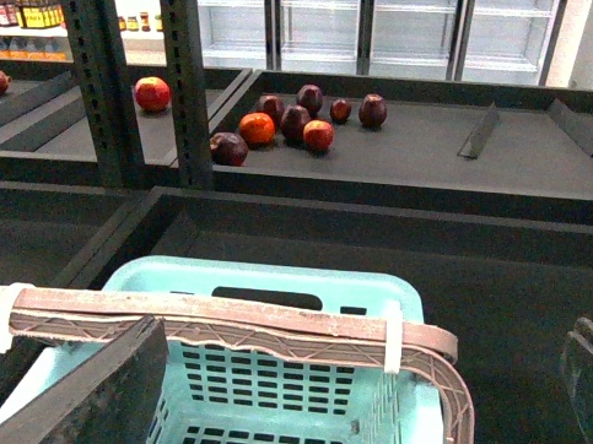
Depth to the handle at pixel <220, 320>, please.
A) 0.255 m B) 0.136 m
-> A) 0.255 m
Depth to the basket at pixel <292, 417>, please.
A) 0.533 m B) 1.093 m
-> A) 0.533 m
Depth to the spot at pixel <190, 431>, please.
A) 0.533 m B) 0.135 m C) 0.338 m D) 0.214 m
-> A) 0.533 m
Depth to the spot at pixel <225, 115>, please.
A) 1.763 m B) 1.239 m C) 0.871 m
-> B) 1.239 m
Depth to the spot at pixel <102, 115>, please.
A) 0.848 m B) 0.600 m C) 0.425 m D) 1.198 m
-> A) 0.848 m
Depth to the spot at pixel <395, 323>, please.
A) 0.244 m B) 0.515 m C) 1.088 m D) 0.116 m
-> A) 0.244 m
